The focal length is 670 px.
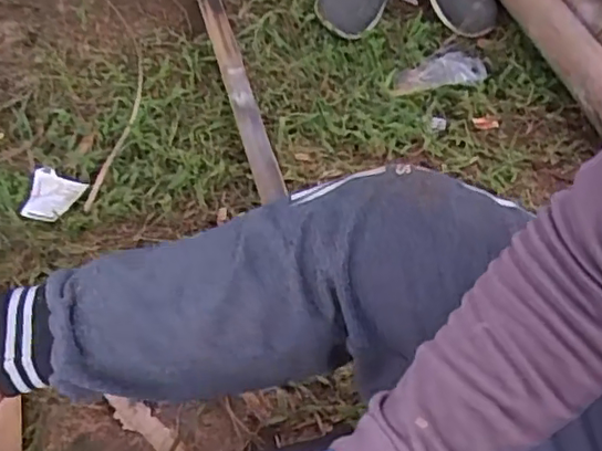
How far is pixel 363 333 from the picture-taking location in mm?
507

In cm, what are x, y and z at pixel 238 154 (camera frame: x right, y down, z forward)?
(-8.6, -9.9, 93.1)

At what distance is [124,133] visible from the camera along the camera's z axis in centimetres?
91.5

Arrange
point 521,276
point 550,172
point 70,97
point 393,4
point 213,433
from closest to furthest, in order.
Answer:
point 521,276
point 213,433
point 550,172
point 70,97
point 393,4

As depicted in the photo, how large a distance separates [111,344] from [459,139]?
0.598 meters

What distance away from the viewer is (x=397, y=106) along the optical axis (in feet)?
3.272

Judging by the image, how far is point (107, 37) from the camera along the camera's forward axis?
108.7 cm

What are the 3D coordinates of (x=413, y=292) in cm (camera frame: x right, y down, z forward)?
(8.3, 5.0, 49.1)

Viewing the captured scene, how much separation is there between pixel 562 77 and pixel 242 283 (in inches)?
25.62

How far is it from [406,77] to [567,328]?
29.47 inches

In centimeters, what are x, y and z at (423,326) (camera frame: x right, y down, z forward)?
(9.3, 7.7, 50.1)

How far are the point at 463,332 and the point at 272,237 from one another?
0.199 m

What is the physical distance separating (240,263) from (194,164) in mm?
423

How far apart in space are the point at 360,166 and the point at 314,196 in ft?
1.255

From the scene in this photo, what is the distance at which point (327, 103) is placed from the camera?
1.008 m

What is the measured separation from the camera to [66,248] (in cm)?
84.7

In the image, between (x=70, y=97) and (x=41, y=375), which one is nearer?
(x=41, y=375)

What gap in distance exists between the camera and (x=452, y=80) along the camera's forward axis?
40.12 inches

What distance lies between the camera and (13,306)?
1.803ft

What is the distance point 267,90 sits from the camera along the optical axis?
1.047 metres

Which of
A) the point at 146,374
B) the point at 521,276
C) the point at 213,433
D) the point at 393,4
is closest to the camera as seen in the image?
the point at 521,276

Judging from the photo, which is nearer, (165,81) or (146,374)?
(146,374)

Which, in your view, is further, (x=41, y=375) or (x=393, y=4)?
(x=393, y=4)
